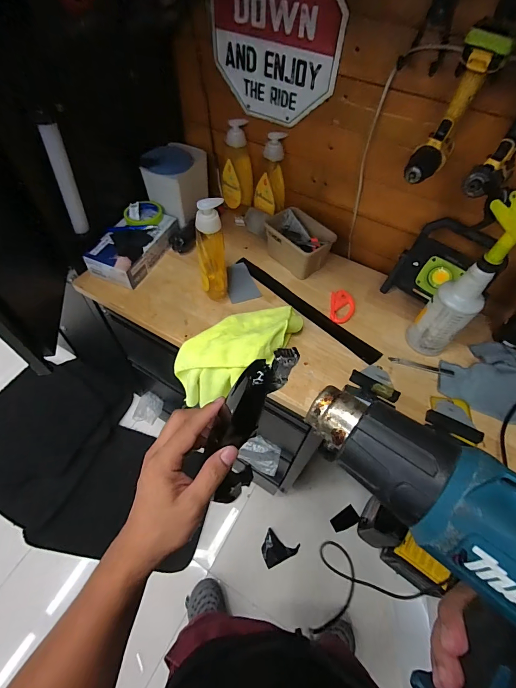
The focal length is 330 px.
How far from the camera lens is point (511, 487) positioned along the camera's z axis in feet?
0.594

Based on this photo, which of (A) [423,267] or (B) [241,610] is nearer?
(A) [423,267]

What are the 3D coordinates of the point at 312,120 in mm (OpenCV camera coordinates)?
(122, -496, 726)

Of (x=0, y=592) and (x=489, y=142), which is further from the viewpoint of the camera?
(x=0, y=592)

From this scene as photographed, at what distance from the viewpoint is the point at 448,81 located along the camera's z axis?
0.565m

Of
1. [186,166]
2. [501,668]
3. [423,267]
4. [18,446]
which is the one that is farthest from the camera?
[18,446]

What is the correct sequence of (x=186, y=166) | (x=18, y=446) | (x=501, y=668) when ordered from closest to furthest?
(x=501, y=668)
(x=186, y=166)
(x=18, y=446)

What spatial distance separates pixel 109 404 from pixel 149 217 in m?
0.883

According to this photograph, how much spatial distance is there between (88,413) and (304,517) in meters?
1.022

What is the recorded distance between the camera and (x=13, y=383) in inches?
54.04

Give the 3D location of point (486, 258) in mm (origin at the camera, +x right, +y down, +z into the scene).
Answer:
(373, -140, 532)

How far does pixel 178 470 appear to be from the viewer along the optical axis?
290 mm

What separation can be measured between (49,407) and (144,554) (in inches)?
52.55

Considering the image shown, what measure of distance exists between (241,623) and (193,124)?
1.093 metres

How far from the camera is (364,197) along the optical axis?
77.3cm

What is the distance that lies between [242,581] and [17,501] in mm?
886

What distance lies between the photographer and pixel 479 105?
0.576 meters

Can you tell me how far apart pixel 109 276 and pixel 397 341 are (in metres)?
0.677

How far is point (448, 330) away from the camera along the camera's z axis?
25.03 inches

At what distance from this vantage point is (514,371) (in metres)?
0.675

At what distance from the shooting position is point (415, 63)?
572 millimetres

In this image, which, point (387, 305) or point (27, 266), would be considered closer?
point (27, 266)

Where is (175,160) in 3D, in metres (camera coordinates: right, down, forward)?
(-0.202, -0.447, 0.794)
